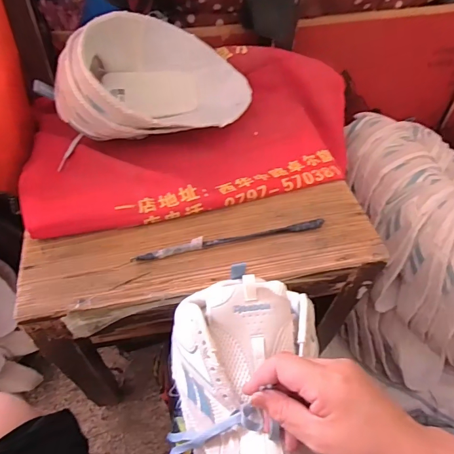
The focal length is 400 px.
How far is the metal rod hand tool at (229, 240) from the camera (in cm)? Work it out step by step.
Opposite edges: (135, 257), (324, 221)
Physical size across the line of sight ~ 22.6 cm
Size in the image = sqrt((324 - 135)**2 + (257 - 221)**2) = 192 px
Distance from the camera = focal length * physical size / size in the image = 400 * 22.6 / 192 = 47.1 cm
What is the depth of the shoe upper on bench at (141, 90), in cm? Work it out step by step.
Opposite edges: (53, 90), (251, 90)
Physical size across the line of sight ~ 25.7 cm
Size in the image = 251 - 53 = 198 px
Distance from the camera = focal length * physical size / size in the image = 400 * 25.7 / 198 = 51.9 cm
